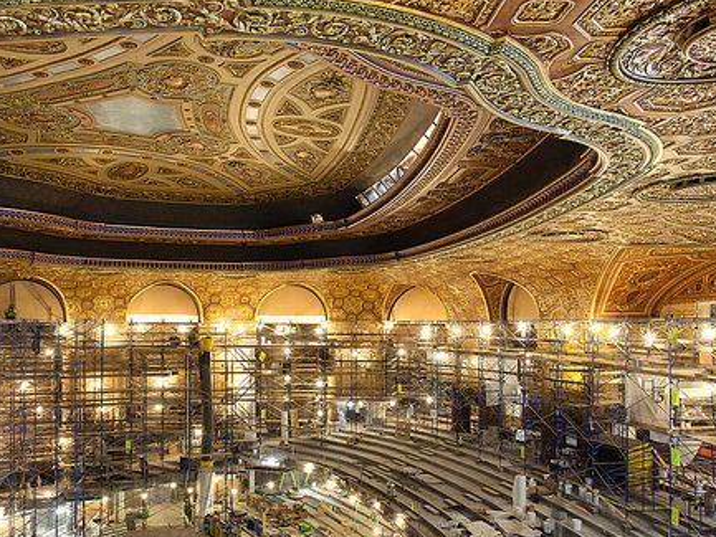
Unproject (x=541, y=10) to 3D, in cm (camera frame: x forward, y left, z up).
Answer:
(494, -137, 193)

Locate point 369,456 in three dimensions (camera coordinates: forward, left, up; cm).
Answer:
(1821, -31, -547)

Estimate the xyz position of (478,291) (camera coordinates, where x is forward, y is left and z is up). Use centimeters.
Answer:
(2186, -406, -80)

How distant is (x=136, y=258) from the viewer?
18.1m

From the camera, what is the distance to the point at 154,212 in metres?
18.5

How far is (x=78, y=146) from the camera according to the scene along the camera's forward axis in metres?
14.0

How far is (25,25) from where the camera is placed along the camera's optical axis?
4.60 metres

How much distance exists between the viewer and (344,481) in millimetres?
16837

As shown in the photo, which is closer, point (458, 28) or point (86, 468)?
point (458, 28)

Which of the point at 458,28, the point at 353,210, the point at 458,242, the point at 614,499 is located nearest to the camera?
the point at 458,28

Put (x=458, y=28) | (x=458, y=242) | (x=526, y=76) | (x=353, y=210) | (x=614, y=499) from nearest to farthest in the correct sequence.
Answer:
(x=458, y=28)
(x=526, y=76)
(x=614, y=499)
(x=458, y=242)
(x=353, y=210)

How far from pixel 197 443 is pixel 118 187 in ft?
29.2

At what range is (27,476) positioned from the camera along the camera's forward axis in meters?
16.4

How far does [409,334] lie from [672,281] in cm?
859

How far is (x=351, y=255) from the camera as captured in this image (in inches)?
744

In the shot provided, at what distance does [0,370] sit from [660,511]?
1450 centimetres

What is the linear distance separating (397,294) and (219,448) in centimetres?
853

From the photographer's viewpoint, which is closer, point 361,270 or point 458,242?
point 458,242

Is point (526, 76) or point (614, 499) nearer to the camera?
point (526, 76)

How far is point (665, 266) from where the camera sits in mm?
18580

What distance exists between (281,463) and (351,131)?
10.5 meters

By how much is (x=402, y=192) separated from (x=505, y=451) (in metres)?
7.98

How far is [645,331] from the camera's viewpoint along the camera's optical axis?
18.5 metres
